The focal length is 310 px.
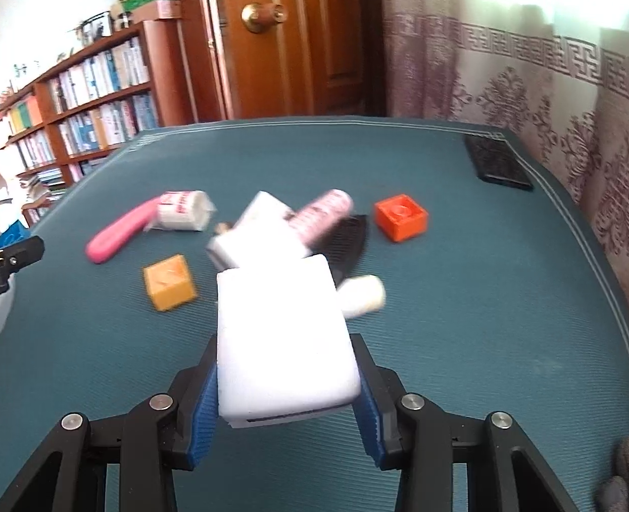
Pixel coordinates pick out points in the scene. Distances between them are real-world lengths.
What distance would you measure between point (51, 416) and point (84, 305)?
0.107m

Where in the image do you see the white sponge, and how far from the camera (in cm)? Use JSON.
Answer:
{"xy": [284, 340], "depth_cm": 9.9}

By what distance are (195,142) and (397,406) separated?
1.746 ft

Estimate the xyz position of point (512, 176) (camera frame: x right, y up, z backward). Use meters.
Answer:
(0.254, 0.101, -0.328)

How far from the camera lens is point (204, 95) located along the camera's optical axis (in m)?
1.155

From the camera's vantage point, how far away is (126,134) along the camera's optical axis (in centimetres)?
114.3

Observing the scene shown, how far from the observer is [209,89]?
1.138 m

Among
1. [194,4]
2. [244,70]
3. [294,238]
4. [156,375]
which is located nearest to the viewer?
[156,375]

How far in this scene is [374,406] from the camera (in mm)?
76

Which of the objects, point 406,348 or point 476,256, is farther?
point 476,256

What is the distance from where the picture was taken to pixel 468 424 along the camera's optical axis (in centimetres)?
7.1

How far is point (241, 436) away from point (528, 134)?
583 mm

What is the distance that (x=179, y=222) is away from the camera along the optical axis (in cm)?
26.6

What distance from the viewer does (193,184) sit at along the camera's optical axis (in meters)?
0.362

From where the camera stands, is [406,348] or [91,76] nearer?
[406,348]

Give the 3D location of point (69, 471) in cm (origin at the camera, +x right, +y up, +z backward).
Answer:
(-5.2, -4.8, -3.9)

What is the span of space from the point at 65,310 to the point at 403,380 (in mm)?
278

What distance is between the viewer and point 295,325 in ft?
0.339
